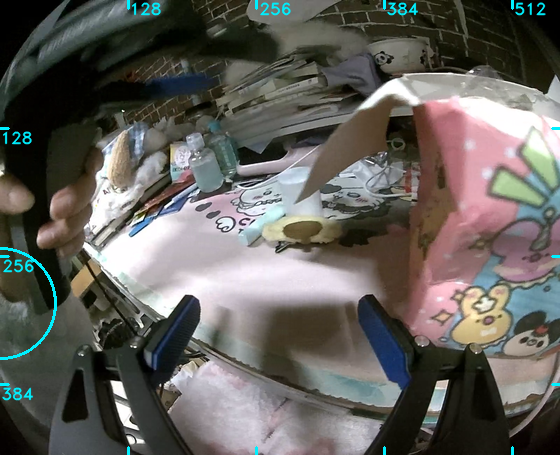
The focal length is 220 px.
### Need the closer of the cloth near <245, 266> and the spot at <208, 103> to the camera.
The cloth near <245, 266>.

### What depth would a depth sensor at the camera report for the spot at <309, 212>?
0.213 metres.

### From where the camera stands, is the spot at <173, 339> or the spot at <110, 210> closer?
The spot at <173, 339>.

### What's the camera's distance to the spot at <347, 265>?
0.167 metres.

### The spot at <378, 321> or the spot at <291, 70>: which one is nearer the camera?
The spot at <378, 321>.

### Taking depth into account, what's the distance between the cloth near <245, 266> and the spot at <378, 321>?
0.134 metres.

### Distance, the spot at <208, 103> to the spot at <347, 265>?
0.676 metres.

